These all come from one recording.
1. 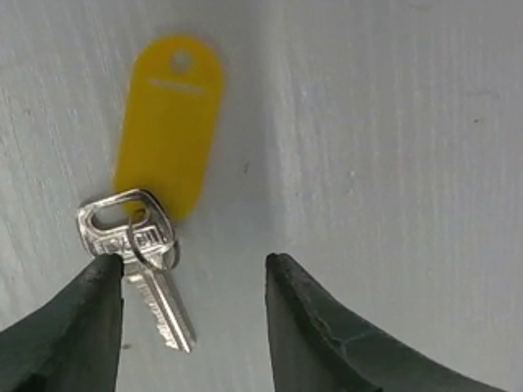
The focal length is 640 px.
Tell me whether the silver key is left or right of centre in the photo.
left
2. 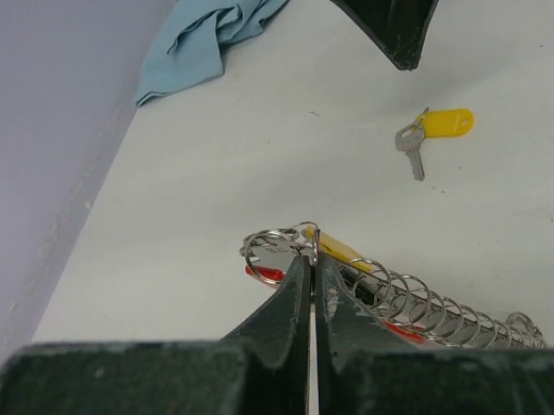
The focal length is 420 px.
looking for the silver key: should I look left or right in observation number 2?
right
